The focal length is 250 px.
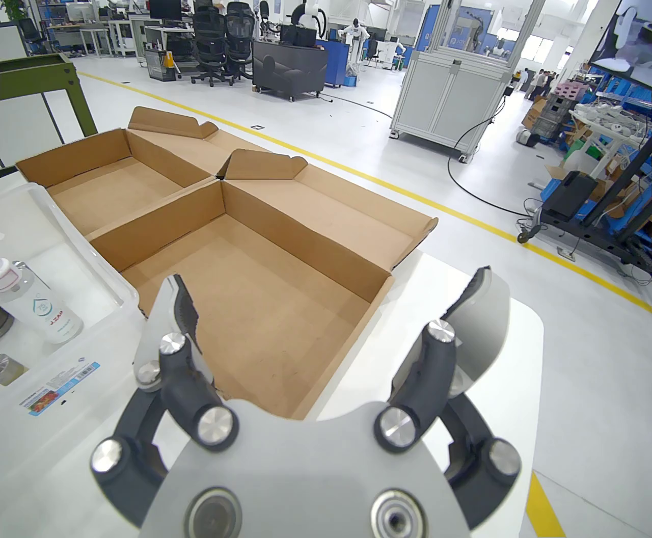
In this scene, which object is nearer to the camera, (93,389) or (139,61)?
(93,389)

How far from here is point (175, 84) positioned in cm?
327.7

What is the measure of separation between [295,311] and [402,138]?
3.066 m

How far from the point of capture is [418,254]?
0.446m

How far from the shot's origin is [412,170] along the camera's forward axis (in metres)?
2.179

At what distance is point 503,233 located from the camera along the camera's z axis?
5.345 ft

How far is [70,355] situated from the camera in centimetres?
18.8

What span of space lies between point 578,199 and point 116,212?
2291 mm

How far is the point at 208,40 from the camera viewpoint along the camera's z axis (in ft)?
9.996

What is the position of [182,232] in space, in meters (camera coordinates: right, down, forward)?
(-0.221, -0.043, 0.398)

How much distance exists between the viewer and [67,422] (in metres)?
0.217

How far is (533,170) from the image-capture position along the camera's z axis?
2623 mm

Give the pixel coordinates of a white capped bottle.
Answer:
(37, 308)

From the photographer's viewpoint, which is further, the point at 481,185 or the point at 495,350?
the point at 481,185

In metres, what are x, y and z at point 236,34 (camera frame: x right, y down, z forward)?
(-1.102, -3.086, 3.181)

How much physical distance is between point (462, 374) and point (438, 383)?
0.020 meters

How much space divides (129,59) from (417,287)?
261.62 inches

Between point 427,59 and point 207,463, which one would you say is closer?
point 207,463
